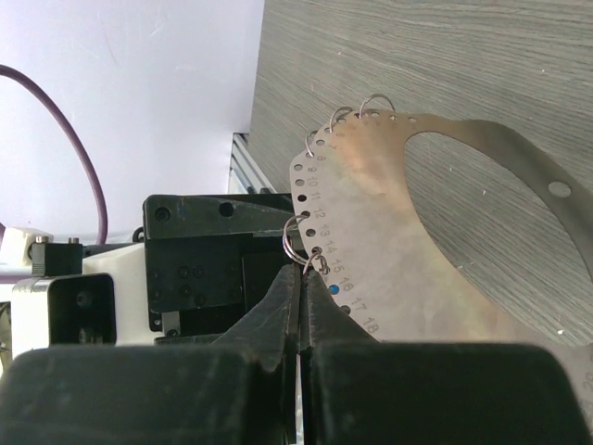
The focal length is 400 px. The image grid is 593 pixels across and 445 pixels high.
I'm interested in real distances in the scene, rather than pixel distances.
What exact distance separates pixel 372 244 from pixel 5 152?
2.402ft

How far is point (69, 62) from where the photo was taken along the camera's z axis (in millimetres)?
641

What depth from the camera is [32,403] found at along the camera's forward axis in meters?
0.03

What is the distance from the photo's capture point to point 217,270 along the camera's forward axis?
0.22 metres

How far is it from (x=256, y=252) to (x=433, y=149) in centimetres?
16.2

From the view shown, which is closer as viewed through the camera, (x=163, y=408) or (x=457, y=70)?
(x=163, y=408)

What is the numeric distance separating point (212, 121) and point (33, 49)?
295 millimetres

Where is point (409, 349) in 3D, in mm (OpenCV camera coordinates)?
(10, 11, 34)

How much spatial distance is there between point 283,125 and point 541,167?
0.40 metres

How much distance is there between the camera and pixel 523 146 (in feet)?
0.76

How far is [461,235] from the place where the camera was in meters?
0.28

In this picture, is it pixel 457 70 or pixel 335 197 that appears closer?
pixel 335 197

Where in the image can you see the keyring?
[323, 263]

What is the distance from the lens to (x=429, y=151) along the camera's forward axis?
0.995 ft

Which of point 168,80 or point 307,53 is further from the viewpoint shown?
point 168,80

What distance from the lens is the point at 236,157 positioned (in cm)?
79.4

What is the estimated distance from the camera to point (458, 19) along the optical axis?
0.892 feet

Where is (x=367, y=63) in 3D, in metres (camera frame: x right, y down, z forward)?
(0.067, -0.149, 0.374)
